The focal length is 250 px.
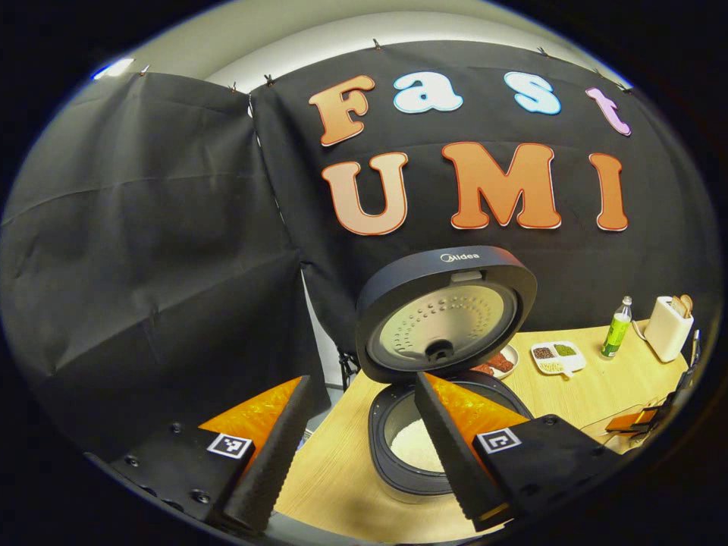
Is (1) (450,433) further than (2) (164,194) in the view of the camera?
No

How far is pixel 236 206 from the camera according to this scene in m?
0.762

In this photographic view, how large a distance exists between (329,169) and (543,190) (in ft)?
2.426

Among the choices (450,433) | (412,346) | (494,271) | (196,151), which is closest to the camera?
(450,433)

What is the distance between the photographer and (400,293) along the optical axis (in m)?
0.224

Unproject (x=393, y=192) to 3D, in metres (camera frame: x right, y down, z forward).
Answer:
(0.100, -0.298, 0.753)

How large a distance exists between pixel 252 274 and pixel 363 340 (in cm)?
64.9

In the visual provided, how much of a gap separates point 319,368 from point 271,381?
423 millimetres

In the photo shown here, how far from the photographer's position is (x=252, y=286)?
0.785m

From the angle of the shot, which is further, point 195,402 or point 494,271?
point 195,402

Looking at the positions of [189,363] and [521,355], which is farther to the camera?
[521,355]

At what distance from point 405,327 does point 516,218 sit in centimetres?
62.0

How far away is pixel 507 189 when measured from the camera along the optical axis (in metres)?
0.620

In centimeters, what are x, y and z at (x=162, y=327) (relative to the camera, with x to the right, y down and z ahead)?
(-51.7, 16.0, 45.0)

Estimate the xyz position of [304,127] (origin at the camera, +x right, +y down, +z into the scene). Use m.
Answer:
(-0.224, -0.638, 0.760)

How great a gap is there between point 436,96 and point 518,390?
40.64 inches

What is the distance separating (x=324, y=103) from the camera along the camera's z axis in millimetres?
702

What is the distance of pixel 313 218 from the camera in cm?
91.0

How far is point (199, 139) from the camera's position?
1.885 ft

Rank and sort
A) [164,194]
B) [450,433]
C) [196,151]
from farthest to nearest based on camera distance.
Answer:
[196,151] → [164,194] → [450,433]

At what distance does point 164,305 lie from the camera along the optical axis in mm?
469

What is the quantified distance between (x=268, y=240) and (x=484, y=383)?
892 mm

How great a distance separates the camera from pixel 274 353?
90.7 centimetres
